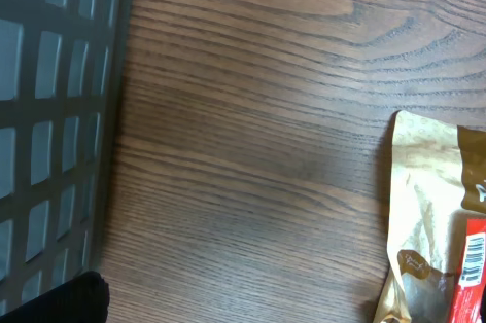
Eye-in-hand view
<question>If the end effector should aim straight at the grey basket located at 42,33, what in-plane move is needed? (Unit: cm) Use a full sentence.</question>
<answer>In the plane perpendicular to the gripper's axis, the tool must move to align with the grey basket located at 42,33 by 10.3 centimeters left and 6.4 centimeters up.</answer>
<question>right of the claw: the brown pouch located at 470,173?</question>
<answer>Yes.</answer>
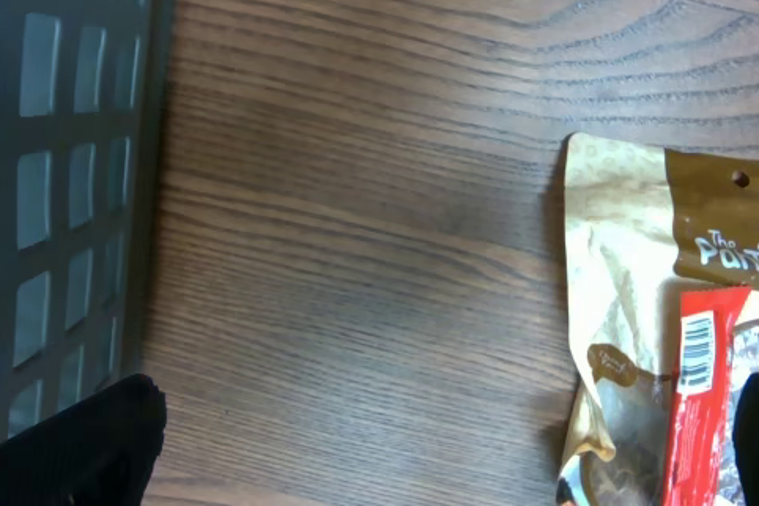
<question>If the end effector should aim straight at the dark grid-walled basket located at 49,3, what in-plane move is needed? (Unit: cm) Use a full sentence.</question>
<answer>In the plane perpendicular to the gripper's axis, the tool must move to align with the dark grid-walled basket located at 49,3 by 10.3 centimeters left and 6.6 centimeters up.</answer>
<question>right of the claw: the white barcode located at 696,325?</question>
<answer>Yes.</answer>
